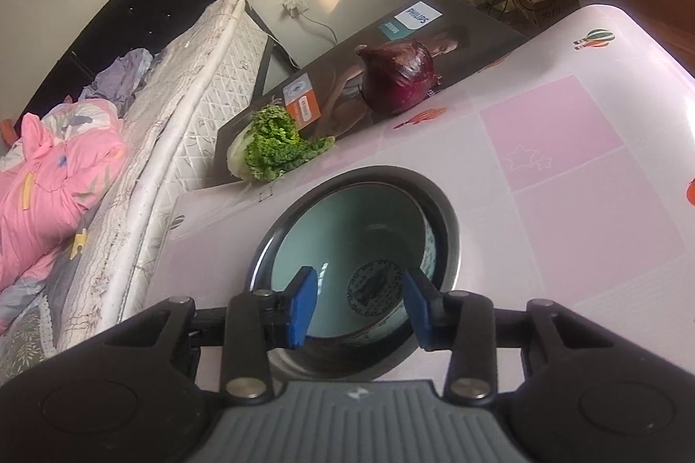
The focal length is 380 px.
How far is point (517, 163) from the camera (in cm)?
28.5
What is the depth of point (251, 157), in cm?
50.2
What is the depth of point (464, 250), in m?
0.265
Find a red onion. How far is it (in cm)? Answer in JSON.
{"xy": [399, 73], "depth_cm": 43.0}
